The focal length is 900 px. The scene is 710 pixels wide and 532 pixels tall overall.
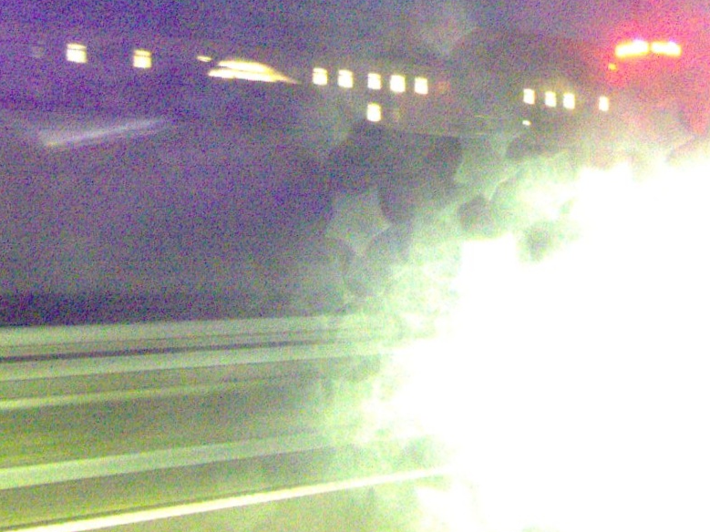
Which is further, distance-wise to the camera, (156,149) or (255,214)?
(255,214)

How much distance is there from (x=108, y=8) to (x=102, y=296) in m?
2.01

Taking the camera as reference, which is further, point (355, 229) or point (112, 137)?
point (355, 229)

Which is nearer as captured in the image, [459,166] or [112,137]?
[112,137]

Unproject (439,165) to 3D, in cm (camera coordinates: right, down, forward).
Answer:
(77, -89, 814)

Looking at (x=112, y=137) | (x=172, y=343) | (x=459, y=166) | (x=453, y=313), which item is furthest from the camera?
(x=459, y=166)

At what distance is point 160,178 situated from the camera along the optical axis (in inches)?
266

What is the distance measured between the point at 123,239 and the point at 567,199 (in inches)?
179

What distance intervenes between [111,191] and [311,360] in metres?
2.17

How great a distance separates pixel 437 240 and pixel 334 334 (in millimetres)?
2000

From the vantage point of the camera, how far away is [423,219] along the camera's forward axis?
8067 mm

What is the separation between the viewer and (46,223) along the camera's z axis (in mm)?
6363

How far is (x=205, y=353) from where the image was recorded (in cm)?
615

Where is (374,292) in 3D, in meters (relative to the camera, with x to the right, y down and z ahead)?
(0.16, 0.22, 7.85)

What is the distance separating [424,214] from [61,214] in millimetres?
3207

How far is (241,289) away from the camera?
7201 mm

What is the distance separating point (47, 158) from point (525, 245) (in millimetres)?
4558

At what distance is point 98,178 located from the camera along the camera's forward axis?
21.4 feet

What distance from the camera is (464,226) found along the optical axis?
27.4 ft

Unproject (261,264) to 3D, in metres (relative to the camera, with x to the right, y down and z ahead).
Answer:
(-0.76, -0.01, 7.26)

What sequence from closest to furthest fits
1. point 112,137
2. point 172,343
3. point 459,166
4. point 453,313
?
point 172,343 < point 112,137 < point 453,313 < point 459,166

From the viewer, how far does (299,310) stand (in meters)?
6.25

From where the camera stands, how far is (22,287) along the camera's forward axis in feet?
20.6
